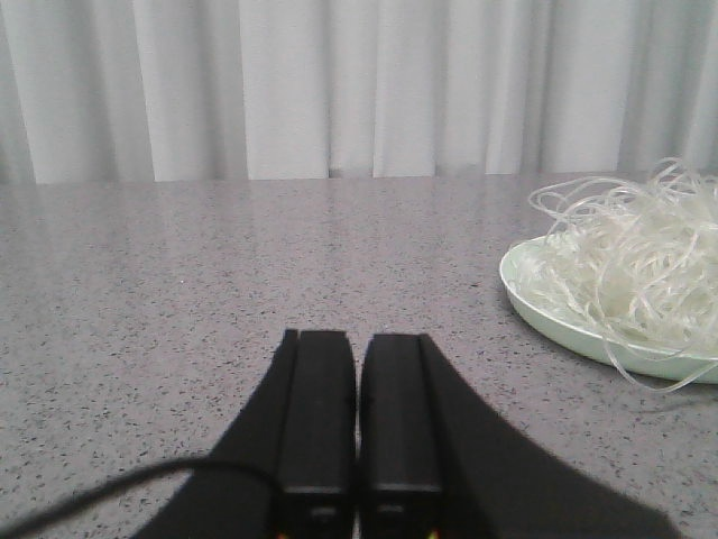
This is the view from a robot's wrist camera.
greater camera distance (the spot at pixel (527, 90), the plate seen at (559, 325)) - the spot at pixel (527, 90)
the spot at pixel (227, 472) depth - 7.1 cm
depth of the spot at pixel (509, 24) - 65.1 cm
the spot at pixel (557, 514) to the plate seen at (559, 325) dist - 25.1 cm
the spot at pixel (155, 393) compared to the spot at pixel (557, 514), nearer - the spot at pixel (557, 514)
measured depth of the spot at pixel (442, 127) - 72.0 cm
